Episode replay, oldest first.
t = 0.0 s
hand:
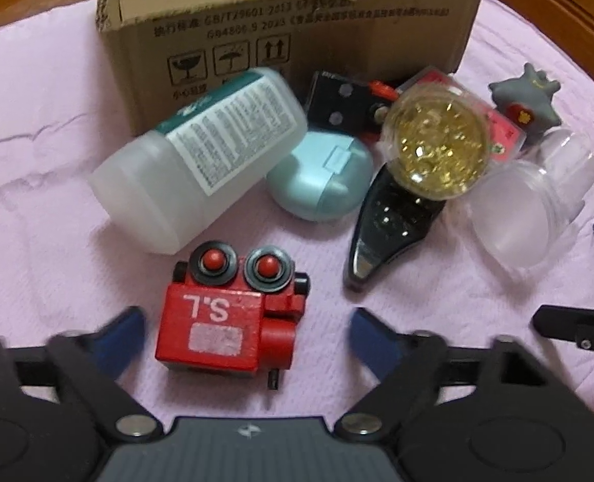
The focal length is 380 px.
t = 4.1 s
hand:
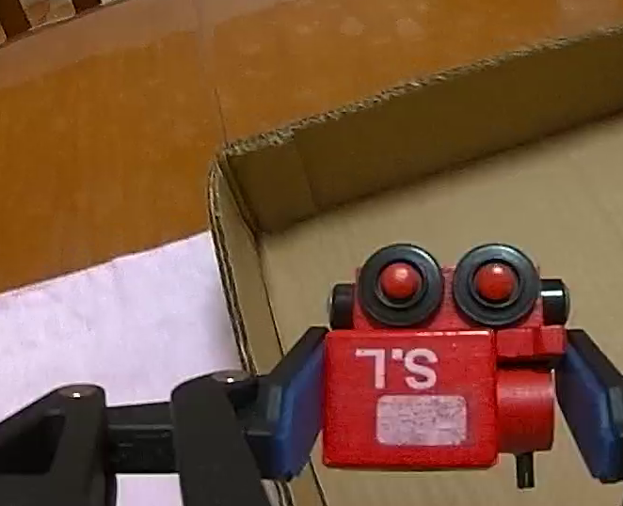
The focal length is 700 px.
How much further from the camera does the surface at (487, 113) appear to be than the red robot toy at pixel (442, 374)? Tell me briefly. Roughly 0.191 m.
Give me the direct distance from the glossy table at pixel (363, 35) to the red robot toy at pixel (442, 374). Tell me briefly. Around 0.349 m, point to point.
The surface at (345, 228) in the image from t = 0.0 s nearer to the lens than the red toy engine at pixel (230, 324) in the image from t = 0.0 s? No.
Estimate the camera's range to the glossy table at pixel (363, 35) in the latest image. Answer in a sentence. The depth is 0.441 m.
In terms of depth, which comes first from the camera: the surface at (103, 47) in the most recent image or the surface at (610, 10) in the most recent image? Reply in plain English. The surface at (610, 10) in the most recent image, by the look of it.
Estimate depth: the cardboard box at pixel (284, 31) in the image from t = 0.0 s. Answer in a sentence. It's 0.183 m away.
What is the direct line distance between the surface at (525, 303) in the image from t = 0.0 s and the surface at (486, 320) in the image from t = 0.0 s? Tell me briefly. approx 0.030 m
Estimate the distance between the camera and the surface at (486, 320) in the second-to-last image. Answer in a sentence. The surface at (486, 320) in the second-to-last image sits about 0.171 m away.
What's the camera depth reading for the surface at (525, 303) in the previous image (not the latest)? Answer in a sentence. I'd say 0.178 m.
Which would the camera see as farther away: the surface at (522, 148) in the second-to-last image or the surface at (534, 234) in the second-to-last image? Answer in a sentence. That's the surface at (522, 148) in the second-to-last image.
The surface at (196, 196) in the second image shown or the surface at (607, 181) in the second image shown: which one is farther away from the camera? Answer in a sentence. I'd go with the surface at (196, 196) in the second image shown.
